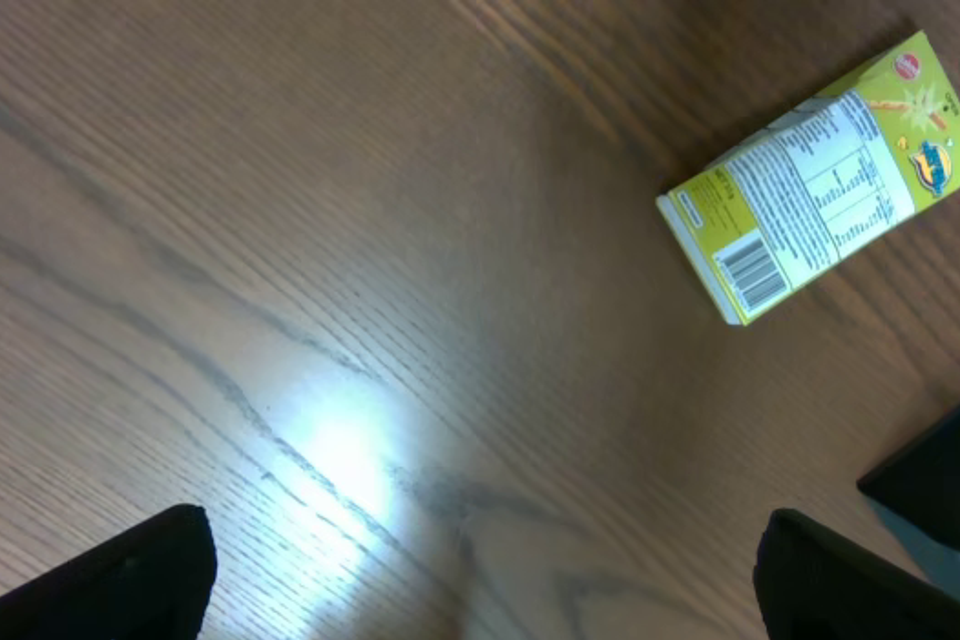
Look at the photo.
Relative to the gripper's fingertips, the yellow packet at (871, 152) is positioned 8 inches right, 1 inch up and 9 inches forward.
